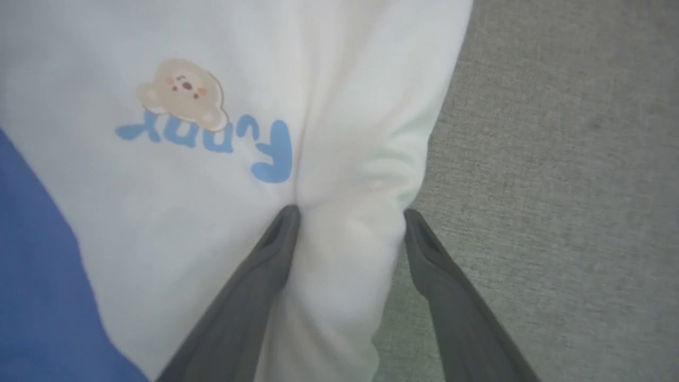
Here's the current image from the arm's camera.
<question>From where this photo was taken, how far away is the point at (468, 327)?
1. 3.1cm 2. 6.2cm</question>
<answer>2</answer>
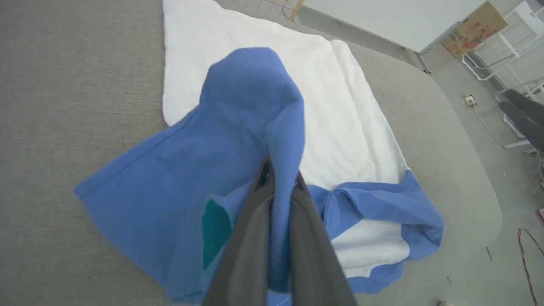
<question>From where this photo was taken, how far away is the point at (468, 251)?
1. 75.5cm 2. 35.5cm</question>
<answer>2</answer>
